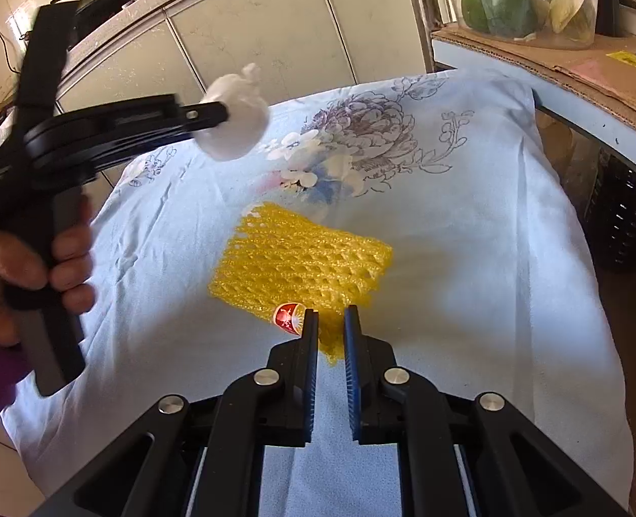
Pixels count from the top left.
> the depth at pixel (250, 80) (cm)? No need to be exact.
Roughly 21 centimeters from the viewpoint.
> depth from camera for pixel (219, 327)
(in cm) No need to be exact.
Approximately 18 centimeters.
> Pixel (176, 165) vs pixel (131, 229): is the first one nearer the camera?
no
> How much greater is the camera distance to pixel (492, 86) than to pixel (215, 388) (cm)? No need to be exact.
Around 6 centimeters deeper.
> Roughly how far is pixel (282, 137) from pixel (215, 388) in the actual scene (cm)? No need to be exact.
Best guess: 24 centimeters.
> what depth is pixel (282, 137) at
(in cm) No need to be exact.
Approximately 30 centimeters.
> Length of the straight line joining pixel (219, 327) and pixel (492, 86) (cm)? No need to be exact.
Close to 29 centimeters.
